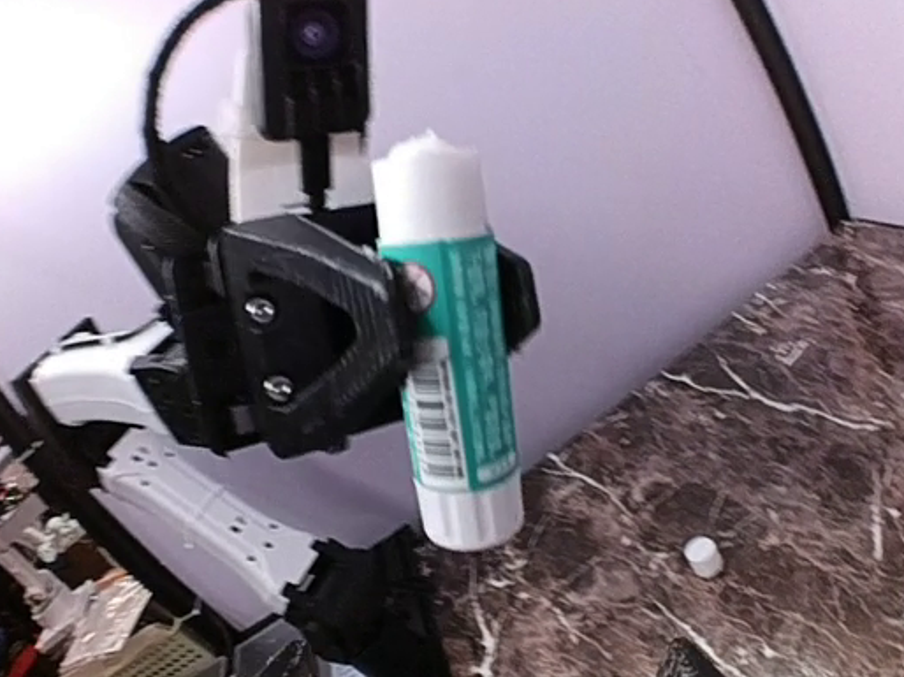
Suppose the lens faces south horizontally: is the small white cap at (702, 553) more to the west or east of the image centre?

west

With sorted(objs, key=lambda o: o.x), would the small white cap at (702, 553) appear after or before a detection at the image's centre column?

after

